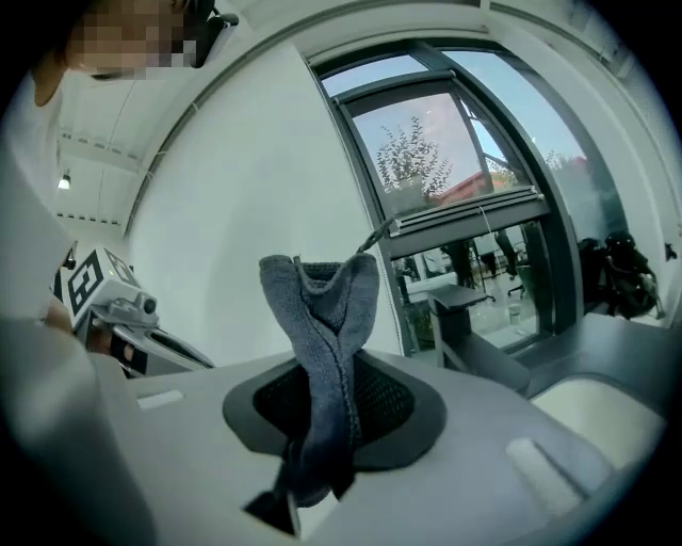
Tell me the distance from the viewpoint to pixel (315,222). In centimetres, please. Around 33.6 centimetres.
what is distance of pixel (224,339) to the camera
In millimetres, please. Looks like 432 millimetres.
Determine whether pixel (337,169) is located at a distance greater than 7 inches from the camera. yes
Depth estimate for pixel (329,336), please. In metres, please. Roughly 0.084 metres.
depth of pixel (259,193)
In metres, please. It's roughly 0.401 metres from the lens.
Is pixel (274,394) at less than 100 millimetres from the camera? yes
